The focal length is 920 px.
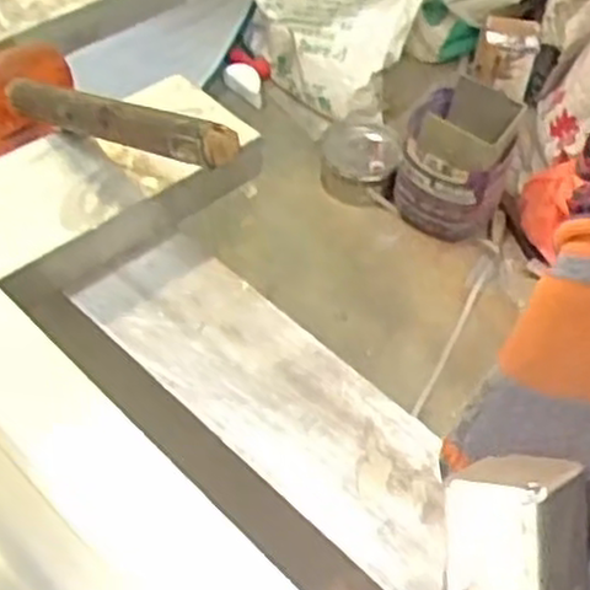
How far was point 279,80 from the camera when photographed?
1.925 meters

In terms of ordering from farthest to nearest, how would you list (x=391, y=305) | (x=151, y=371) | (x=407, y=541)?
(x=391, y=305) > (x=151, y=371) > (x=407, y=541)

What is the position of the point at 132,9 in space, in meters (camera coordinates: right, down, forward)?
(-0.143, -0.251, 0.823)

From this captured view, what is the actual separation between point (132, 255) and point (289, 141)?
121.4 centimetres

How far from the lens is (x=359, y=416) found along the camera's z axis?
58.1cm

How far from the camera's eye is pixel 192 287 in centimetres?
64.3

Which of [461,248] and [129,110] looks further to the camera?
[461,248]

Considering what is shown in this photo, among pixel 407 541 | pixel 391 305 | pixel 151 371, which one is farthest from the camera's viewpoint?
pixel 391 305

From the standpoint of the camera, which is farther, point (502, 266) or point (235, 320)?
point (502, 266)

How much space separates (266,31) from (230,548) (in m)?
1.615

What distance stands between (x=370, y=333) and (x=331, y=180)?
1.034ft

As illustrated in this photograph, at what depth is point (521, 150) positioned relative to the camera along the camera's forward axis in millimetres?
1808

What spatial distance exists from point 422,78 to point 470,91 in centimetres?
32.3

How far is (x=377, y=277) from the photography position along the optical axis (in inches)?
63.33

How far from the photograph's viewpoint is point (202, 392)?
1.938 feet

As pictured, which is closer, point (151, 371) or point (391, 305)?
point (151, 371)

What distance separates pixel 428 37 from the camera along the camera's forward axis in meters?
2.029

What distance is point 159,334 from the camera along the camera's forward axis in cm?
61.7

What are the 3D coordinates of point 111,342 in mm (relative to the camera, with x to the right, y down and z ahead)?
(-121, 31, 610)

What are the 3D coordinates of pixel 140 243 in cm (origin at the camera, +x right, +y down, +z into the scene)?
(-11.2, -3.7, 67.7)

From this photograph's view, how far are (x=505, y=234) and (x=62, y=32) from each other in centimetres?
115.4

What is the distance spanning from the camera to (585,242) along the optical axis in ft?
1.045

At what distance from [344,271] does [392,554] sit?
1.101 metres
